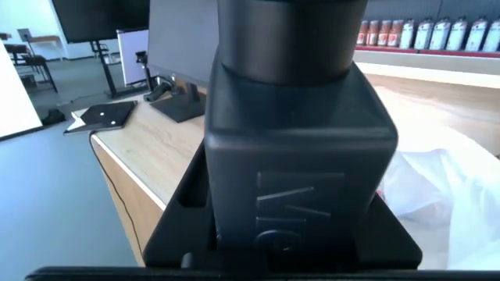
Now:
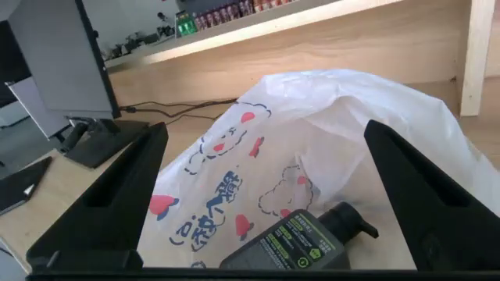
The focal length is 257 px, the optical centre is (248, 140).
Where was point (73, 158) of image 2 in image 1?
[160, 109]
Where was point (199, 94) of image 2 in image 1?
hidden
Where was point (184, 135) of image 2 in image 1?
hidden
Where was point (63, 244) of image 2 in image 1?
on the gripper
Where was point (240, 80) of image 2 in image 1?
hidden
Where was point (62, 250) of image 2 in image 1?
on the gripper
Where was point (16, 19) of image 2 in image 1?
out of view
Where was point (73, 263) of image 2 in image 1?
on the gripper
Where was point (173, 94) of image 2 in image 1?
hidden
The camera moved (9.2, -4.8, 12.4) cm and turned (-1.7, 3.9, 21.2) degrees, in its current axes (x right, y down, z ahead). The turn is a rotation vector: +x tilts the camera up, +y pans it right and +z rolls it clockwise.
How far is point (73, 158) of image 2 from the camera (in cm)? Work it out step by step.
Same point in image 1: (160, 109)
Lens distortion: small
Corrected for the turn = (160, 109) rotated by (1.7, -3.9, -21.2) degrees = (133, 139)
Shift in x = 133 − 73 = 60 px
Pixels from centre = 133 − 248 = -115 px
Depth = (focal length × move right − pixels from centre × move ahead) ÷ shift = (257 × 9.2 − (-115) × 12.4) ÷ 60 = (2364.4 − (-1426)) ÷ 60 = 3790.4 ÷ 60 = 63.2 cm
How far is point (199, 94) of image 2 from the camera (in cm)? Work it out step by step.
Same point in image 1: hidden, so can't triangulate
Depth by eye ≈ 62.4 cm
